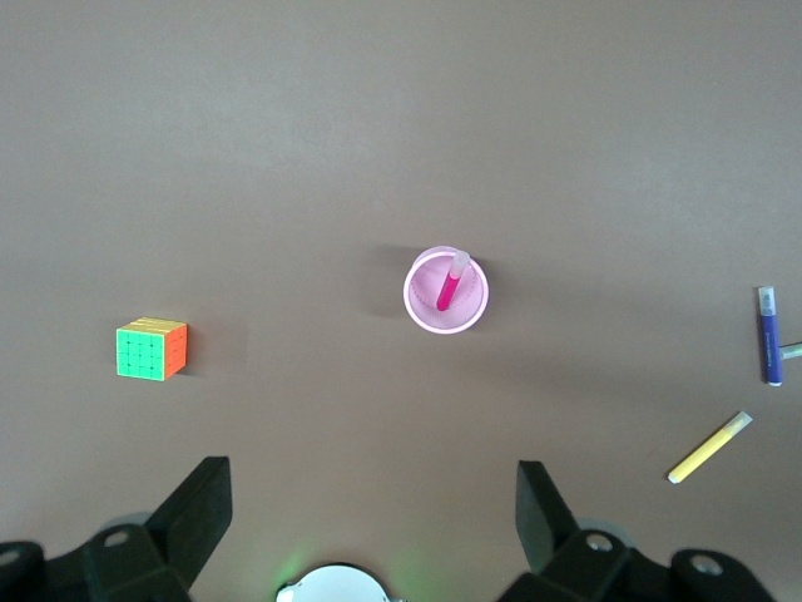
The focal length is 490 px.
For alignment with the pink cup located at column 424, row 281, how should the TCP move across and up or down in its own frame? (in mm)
Shift 33 mm right and 54 mm up.
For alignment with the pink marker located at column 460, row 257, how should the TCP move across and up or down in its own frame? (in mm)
You'd move 70 mm right and 83 mm up.
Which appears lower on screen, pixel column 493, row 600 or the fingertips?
In the picture, pixel column 493, row 600 appears lower than the fingertips.
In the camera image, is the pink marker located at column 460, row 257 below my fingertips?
No.
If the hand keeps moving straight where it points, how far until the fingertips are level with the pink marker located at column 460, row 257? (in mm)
Roughly 370 mm.
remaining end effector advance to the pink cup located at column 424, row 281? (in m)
The pink cup located at column 424, row 281: 0.441 m.
